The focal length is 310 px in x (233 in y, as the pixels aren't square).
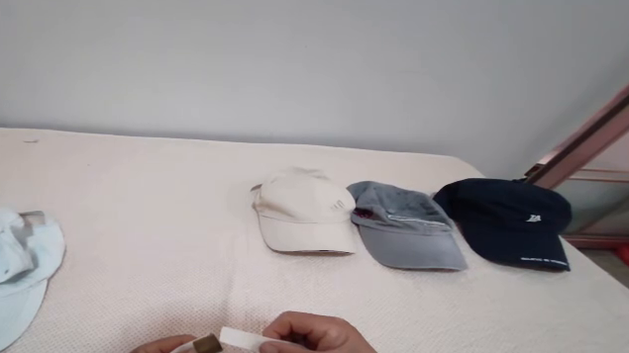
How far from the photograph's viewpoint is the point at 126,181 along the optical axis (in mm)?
564

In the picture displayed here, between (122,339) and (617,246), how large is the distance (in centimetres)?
182.9

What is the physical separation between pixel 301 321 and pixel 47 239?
418 mm

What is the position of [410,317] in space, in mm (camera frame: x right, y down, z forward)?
(128, 249, 421)

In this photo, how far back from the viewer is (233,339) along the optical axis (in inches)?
8.40

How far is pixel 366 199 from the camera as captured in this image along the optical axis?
0.653 meters

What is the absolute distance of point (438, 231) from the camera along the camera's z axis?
561mm

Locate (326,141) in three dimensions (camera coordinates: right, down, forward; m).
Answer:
(0.020, -0.114, 0.907)

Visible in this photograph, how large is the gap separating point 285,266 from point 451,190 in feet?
1.379

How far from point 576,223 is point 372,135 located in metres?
0.973

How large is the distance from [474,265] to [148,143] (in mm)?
743

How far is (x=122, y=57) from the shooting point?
0.689 meters

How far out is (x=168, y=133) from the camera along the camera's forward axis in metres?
0.794

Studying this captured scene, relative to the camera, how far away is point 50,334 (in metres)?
0.250

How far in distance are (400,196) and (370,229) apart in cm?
16.8

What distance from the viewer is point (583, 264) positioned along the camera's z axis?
62.4 cm

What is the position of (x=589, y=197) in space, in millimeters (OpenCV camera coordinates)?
(888, 128, 1362)

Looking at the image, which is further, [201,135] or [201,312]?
[201,135]

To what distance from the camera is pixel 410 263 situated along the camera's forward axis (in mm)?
498
